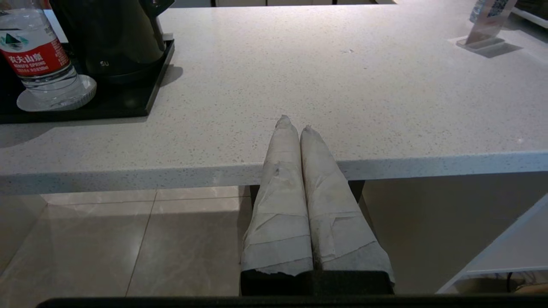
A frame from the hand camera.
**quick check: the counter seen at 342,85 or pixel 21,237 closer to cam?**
The counter seen at 342,85 is the nearer one.

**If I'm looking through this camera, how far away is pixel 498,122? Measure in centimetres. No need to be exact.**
Close to 36 centimetres.

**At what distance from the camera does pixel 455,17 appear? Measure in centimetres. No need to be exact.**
Depth: 63 centimetres.

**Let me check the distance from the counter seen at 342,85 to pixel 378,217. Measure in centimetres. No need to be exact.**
About 79 centimetres, straight-line.

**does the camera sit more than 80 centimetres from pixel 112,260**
yes

